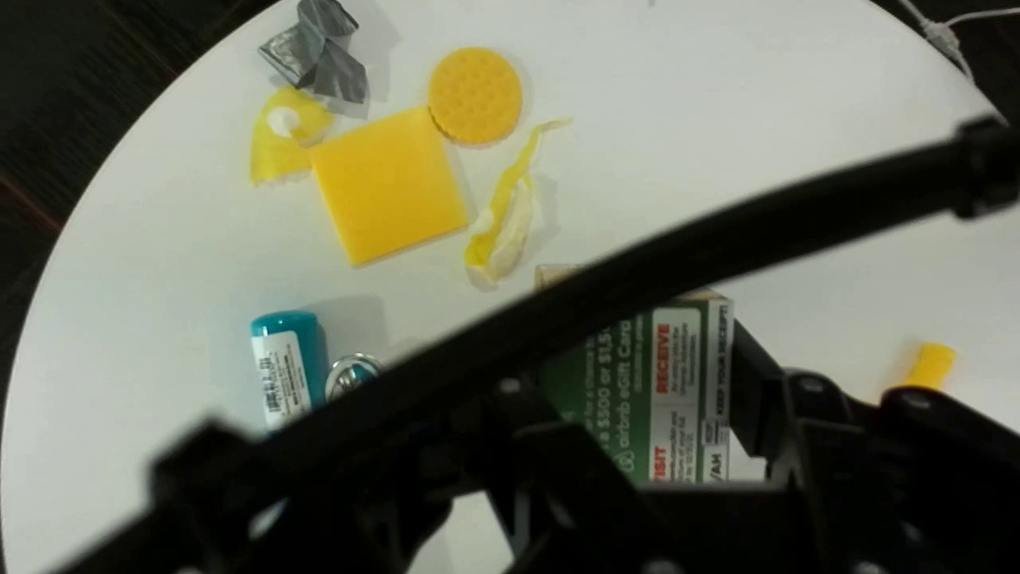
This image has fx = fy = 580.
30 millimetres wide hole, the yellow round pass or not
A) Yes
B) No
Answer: B)
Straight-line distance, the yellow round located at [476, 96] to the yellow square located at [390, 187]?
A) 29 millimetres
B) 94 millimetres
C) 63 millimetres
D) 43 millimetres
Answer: C)
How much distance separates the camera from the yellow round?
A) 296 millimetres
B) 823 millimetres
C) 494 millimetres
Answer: A)
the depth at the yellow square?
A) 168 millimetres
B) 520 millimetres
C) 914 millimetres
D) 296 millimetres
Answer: D)
